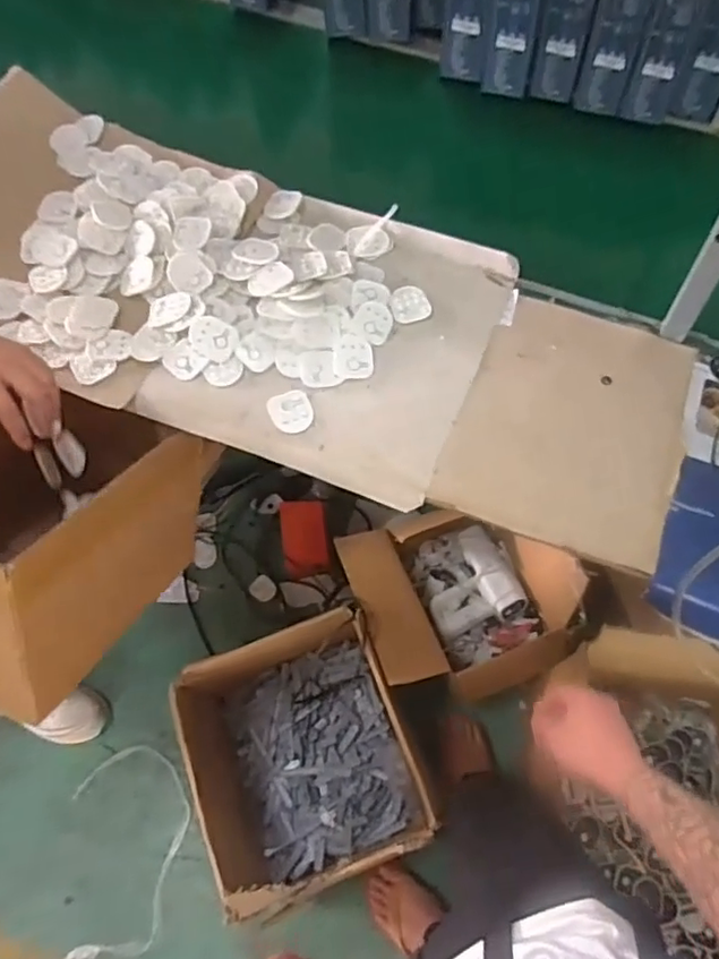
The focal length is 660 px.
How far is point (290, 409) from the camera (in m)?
0.828
